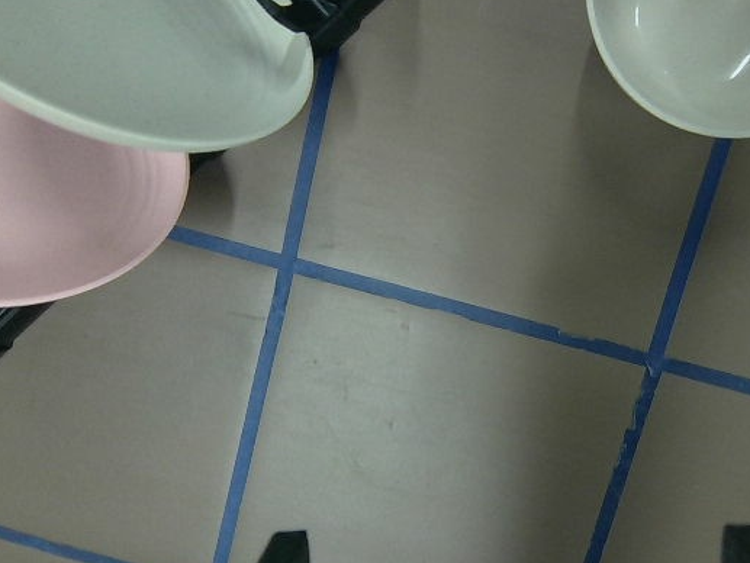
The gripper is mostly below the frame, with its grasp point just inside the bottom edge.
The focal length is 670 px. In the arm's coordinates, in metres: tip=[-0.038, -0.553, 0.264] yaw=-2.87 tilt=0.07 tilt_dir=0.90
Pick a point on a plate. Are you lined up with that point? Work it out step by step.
Plate: at (128, 47)
Spot straight below the gripper: (503, 328)
Gap right in the image: about -0.176 m
Gap up in the image: about 0.153 m
Image right, in the arm's axes = (cos(yaw), sin(yaw)) = (cos(-2.87), sin(-2.87)) = (-0.963, -0.268)
Image up, in the arm's axes = (-sin(yaw), cos(yaw)) = (0.268, -0.963)
Move = gap right * image right + gap up * image up = -0.176 * (-0.963, -0.268) + 0.153 * (0.268, -0.963) = (0.210, -0.100) m
Target = tip + move = (-0.038, -0.553) + (0.210, -0.100) = (0.172, -0.653) m
Length of the move = sqrt(0.210^2 + (-0.100)^2) = 0.233 m
Lined up (within 0.02 m)? 0.233 >= 0.02, so no
